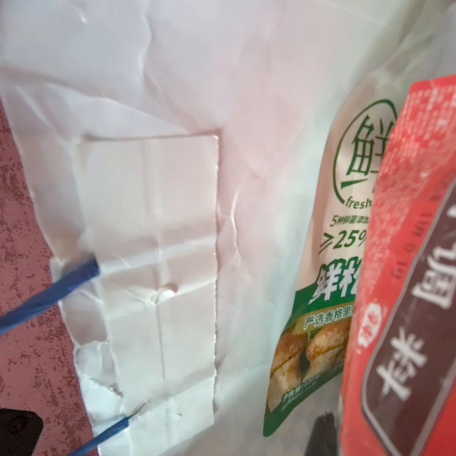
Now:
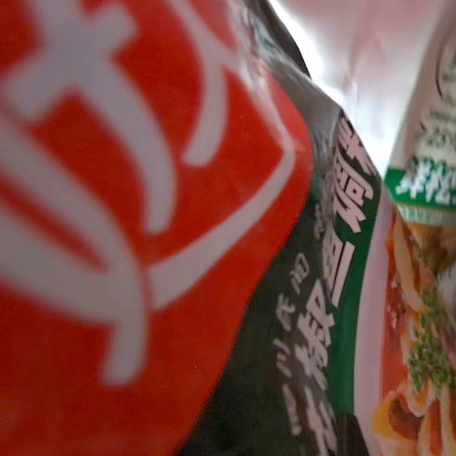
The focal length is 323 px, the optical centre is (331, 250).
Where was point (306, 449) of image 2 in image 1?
moved
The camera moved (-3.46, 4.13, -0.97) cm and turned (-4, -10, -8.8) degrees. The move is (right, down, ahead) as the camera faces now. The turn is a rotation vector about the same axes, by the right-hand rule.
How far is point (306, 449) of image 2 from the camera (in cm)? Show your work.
Same point in image 1: it moved, so can't triangulate
Depth by eye: about 6.8 cm
